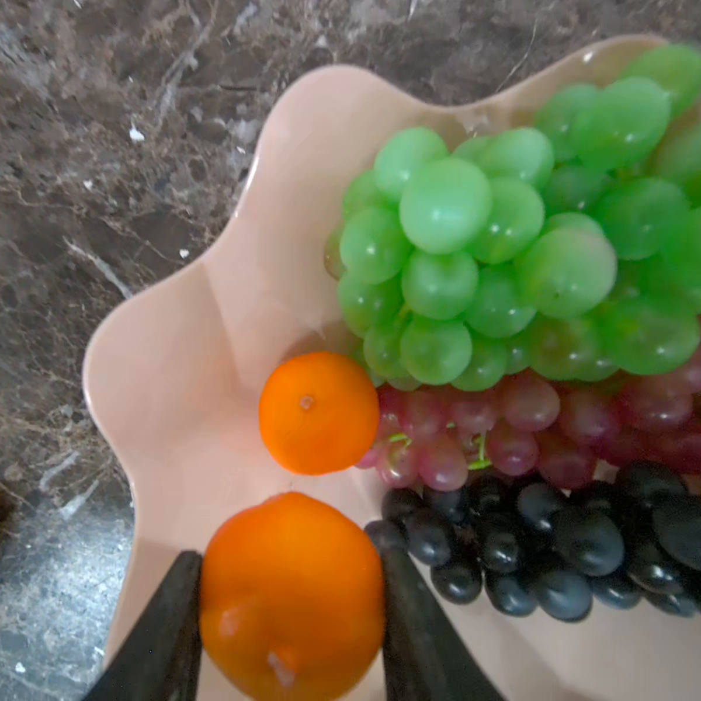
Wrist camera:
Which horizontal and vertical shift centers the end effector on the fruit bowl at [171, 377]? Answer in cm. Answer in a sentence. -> Relative to where the gripper currently aims, the fruit bowl at [171, 377] lies 3.9 centimetres to the left and 2.0 centimetres up.
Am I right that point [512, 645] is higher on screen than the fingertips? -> No.
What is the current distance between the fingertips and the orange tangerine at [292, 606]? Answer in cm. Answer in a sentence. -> Measured at the fingertips, my distance to the orange tangerine at [292, 606] is 1.9 centimetres.
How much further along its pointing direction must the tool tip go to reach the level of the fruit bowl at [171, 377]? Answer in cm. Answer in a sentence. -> The along-axis distance from the fingertips to the fruit bowl at [171, 377] works out to 5.2 centimetres.
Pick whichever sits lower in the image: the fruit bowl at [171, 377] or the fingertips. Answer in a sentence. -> The fingertips are lower in the image.
